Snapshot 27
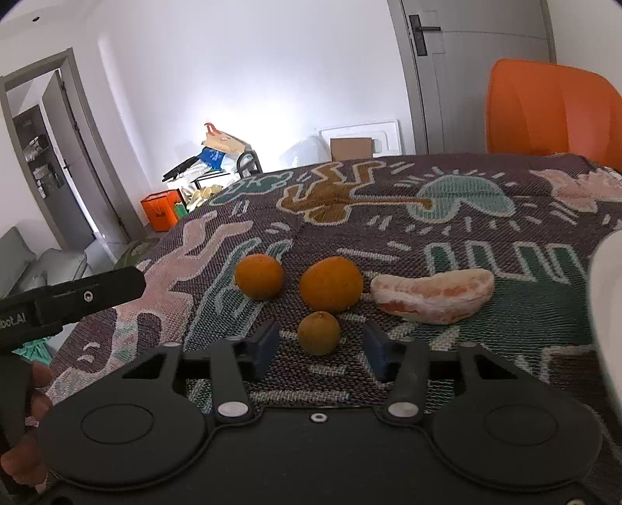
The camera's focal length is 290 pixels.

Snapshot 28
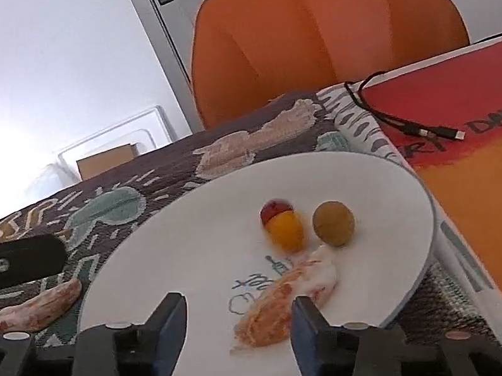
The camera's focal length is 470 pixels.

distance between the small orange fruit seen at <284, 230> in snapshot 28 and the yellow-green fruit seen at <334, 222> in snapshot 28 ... 32 mm
